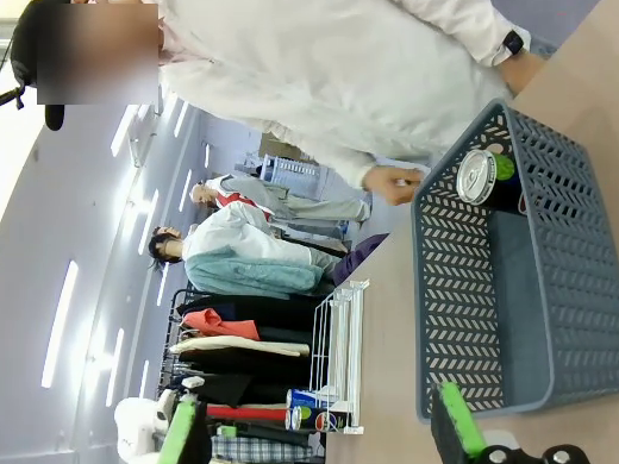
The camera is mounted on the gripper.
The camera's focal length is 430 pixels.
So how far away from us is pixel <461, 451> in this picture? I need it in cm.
10.2 centimeters
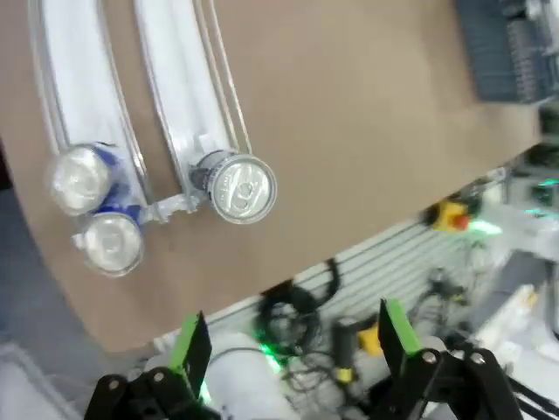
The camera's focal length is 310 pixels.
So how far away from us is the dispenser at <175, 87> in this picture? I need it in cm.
32.6 centimeters
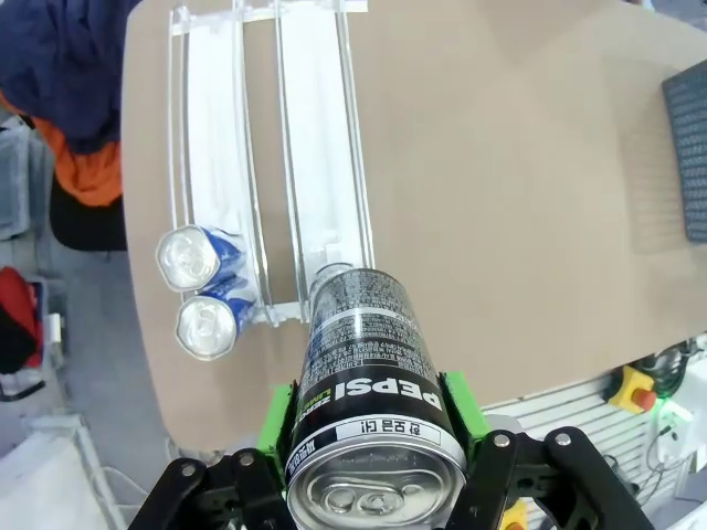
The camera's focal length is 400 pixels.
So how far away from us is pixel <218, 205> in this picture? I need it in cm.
41.6 centimeters
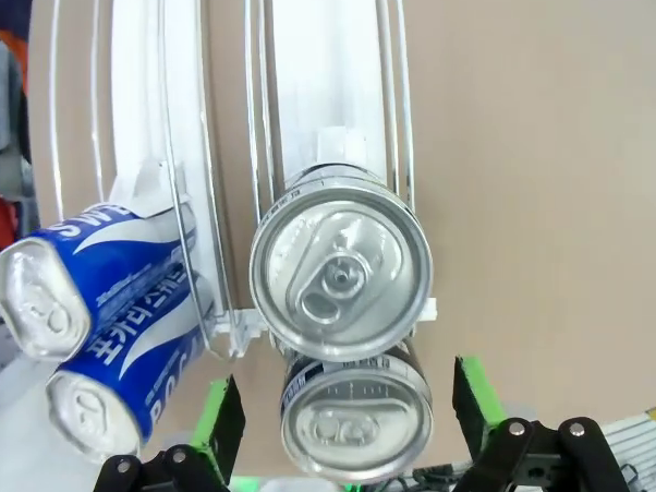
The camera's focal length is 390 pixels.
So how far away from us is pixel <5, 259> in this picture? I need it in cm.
11.7 centimeters
